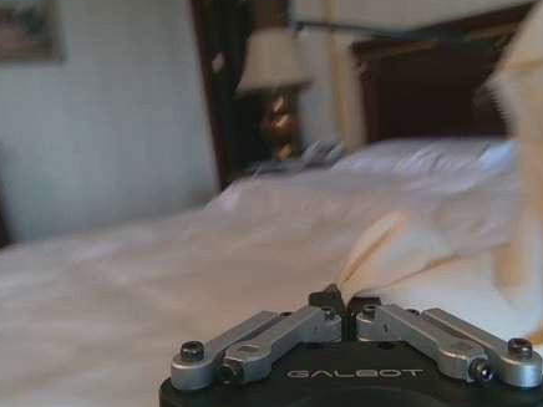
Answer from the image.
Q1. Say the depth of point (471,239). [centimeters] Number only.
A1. 95.9

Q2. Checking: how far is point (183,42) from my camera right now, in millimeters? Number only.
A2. 3842

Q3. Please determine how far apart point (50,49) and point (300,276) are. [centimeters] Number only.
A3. 302.9

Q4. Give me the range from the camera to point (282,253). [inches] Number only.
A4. 44.7

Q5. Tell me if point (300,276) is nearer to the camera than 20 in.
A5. No.

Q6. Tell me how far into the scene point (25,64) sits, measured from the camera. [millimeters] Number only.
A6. 3247

